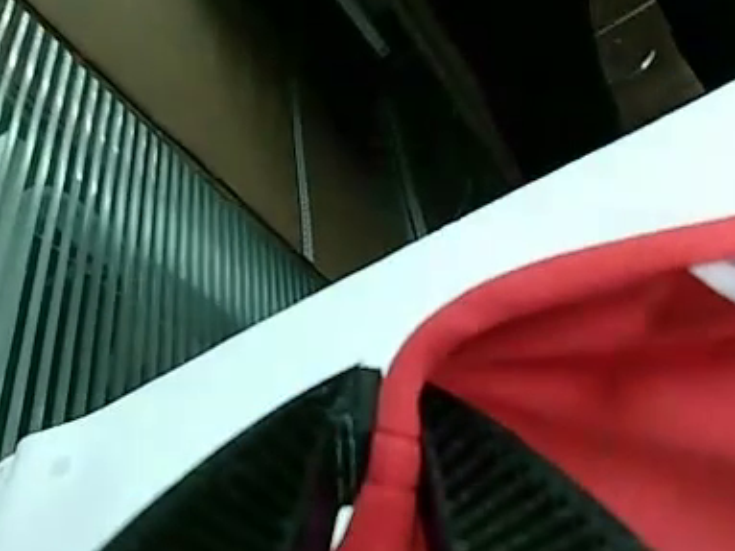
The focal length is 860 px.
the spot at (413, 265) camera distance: 60 cm
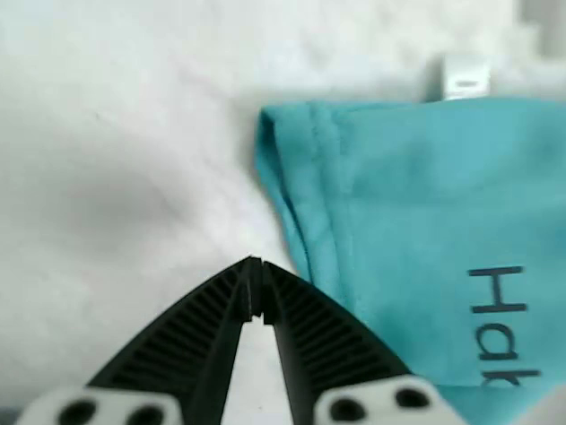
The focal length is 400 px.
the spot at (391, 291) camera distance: 17 cm
